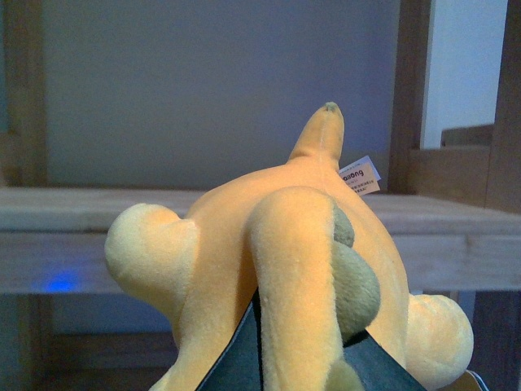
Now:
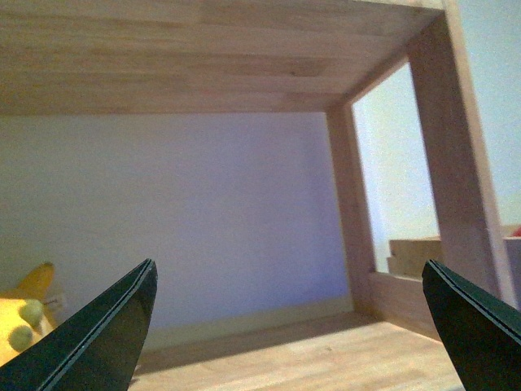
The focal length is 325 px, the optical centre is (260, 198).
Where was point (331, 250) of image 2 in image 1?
[378, 128]
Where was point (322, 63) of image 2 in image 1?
out of view
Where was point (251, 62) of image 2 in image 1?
out of view
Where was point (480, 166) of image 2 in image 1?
out of view
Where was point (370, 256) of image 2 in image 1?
[417, 133]
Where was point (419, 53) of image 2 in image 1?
out of view
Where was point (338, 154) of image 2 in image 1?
[406, 21]
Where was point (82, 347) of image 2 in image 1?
on the gripper
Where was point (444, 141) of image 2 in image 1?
out of view
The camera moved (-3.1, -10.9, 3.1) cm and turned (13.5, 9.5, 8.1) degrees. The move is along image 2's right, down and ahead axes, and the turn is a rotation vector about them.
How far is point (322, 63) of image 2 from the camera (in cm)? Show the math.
Same point in image 1: out of view, so can't triangulate
Estimated depth ≈ 44.4 cm
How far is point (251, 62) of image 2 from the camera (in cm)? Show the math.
Same point in image 1: out of view, so can't triangulate
Estimated depth ≈ 42.0 cm
